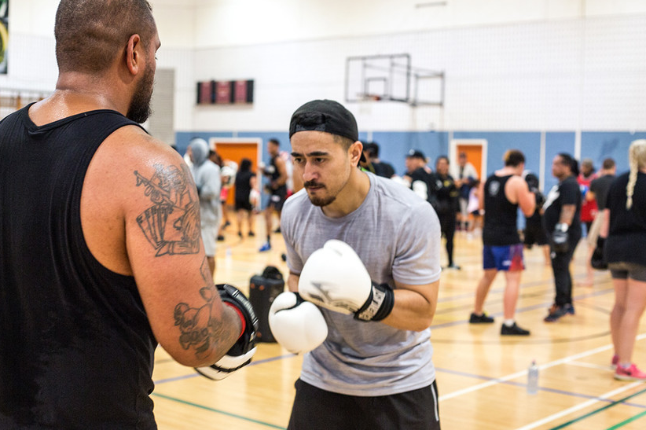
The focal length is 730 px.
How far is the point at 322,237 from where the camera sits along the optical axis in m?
2.76

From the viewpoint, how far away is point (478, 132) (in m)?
18.3

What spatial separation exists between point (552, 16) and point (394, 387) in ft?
53.4

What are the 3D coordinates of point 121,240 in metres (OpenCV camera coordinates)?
(-0.44, 0.06, 1.59)

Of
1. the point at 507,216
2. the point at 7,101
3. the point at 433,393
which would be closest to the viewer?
the point at 433,393

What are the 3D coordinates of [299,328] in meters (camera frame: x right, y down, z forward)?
(-0.08, 0.39, 2.48)

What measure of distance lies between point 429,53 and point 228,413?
613 inches

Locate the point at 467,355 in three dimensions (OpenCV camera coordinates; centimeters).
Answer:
(133, 130, 672)

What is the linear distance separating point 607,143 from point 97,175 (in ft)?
54.1

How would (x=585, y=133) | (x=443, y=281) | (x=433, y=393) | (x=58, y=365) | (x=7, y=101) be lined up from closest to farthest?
(x=58, y=365), (x=433, y=393), (x=443, y=281), (x=585, y=133), (x=7, y=101)

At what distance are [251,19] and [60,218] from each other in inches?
859

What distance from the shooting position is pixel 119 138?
161 cm

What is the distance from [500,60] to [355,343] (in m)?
16.3

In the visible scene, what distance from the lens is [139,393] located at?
169cm

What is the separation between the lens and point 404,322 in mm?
2495

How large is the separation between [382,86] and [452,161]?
279 cm

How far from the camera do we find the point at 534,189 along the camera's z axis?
9381 millimetres

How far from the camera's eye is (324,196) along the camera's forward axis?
263cm

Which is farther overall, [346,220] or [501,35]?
[501,35]

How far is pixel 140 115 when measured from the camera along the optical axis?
6.16 feet

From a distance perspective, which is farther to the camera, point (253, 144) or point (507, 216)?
point (253, 144)

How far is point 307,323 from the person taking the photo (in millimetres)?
2482

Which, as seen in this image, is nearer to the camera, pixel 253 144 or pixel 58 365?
pixel 58 365
